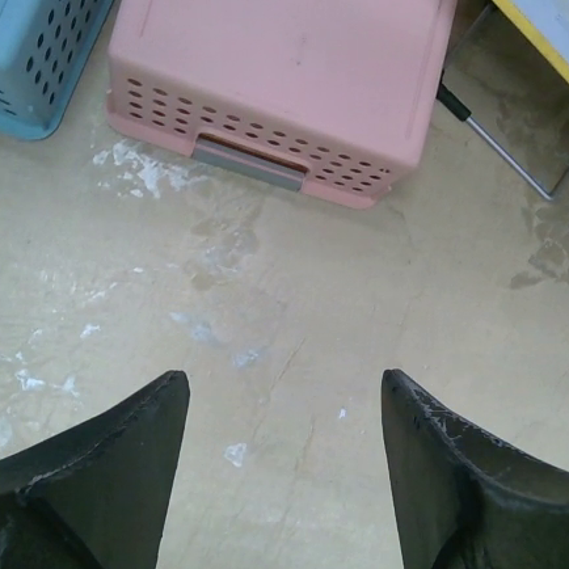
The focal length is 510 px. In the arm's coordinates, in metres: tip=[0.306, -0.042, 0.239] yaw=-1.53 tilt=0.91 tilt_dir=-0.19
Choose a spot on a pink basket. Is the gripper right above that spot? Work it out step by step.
Pink basket: pixel (295, 81)
Where the gripper would land: (208, 343)
Error right in the picture ≈ 0.040 m
Error up in the picture ≈ 0.154 m
Picture right, in the arm's axes = (cos(yaw), sin(yaw)) = (cos(-1.53), sin(-1.53)) = (0.041, -0.999)
Picture up, in the arm's axes = (-sin(yaw), cos(yaw)) = (0.999, 0.041)
Move = error right · picture right + error up · picture up = 0.040 · (0.041, -0.999) + 0.154 · (0.999, 0.041) = (0.155, -0.034) m
Target = tip + move = (0.306, -0.042) + (0.155, -0.034) = (0.461, -0.076) m
Distance to move = √(0.155² + (-0.034)²) = 0.159 m
Lined up (within 0.02 m)? 0.159 ≥ 0.02, so no
